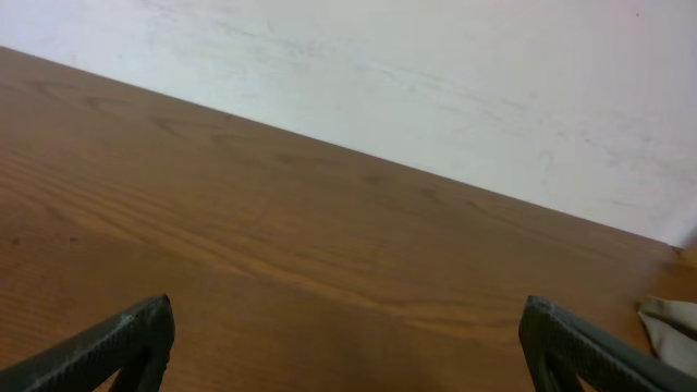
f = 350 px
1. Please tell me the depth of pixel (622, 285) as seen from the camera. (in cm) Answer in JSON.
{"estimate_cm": 46.6}
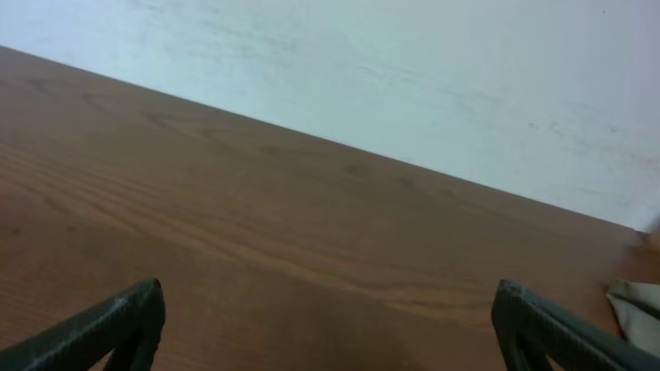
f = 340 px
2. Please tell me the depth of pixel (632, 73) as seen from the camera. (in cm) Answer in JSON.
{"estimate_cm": 50.1}
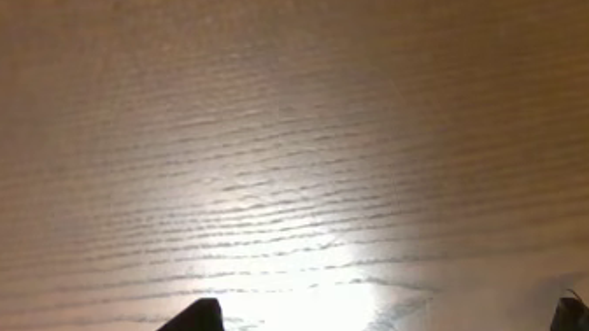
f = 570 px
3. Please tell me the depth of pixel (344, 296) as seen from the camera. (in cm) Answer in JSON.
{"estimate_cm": 28.8}
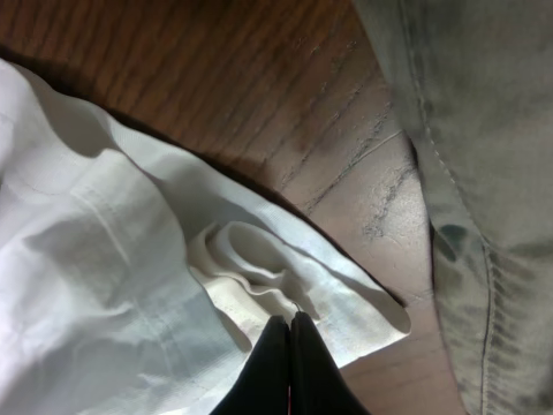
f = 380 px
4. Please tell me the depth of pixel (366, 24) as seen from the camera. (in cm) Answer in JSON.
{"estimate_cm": 8.8}
